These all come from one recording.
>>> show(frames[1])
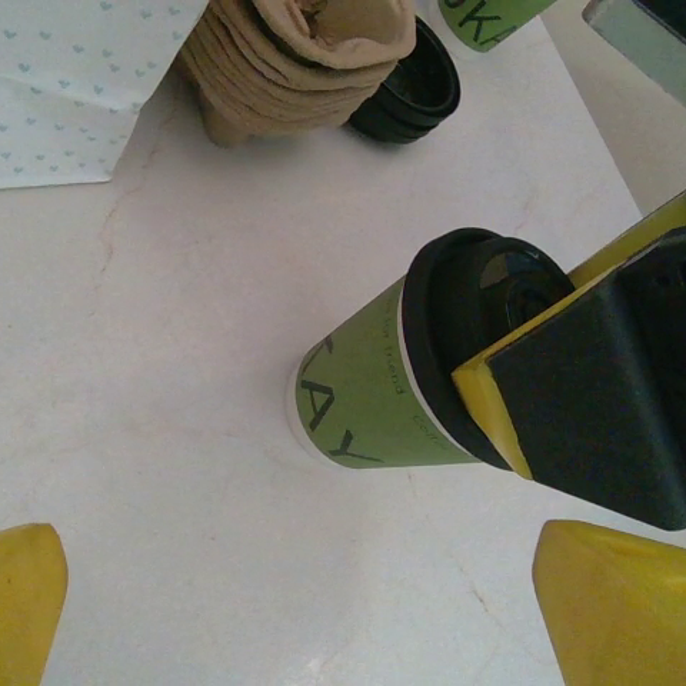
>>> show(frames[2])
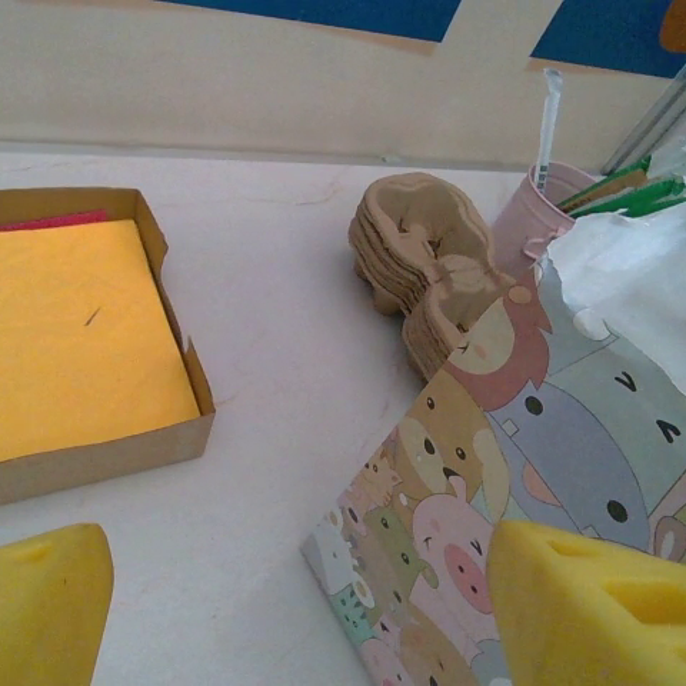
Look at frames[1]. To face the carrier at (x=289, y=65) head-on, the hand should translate 3 millimeters left and 75 millimeters up.
